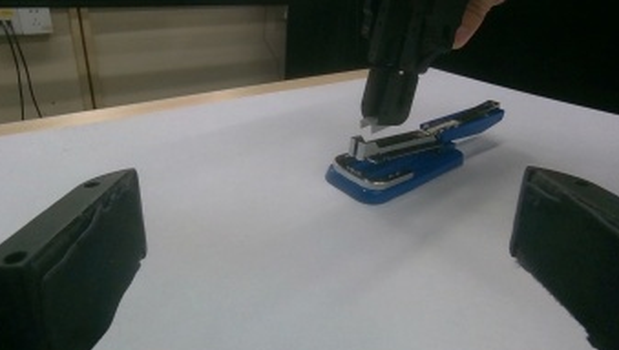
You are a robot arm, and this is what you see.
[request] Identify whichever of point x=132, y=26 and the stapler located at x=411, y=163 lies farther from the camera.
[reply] Probably point x=132, y=26.
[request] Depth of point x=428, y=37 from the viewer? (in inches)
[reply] Depth: 10.2 inches.
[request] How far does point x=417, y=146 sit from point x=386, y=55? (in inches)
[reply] Best guess: 3.6 inches.
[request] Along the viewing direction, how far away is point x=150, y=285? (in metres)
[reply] Point x=150, y=285 sits about 0.212 metres away.
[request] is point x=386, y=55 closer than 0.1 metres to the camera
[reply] No
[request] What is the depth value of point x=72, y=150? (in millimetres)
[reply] It's roughly 334 millimetres from the lens.
